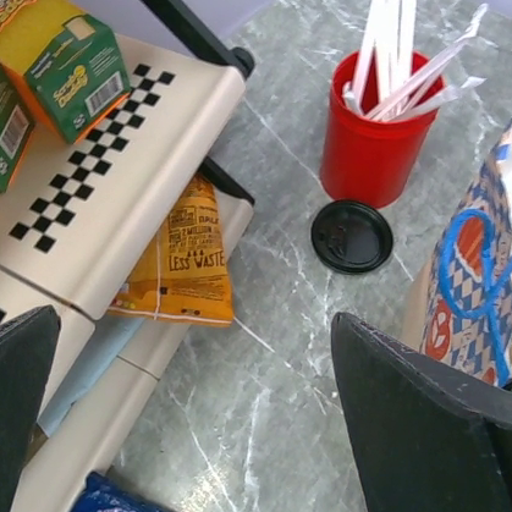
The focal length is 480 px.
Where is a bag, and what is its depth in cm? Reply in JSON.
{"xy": [179, 282], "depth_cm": 50.5}
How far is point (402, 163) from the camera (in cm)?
50.9
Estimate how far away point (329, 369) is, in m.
0.51
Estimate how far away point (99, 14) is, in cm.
53.5
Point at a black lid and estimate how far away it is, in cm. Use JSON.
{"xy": [352, 237], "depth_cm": 54.8}
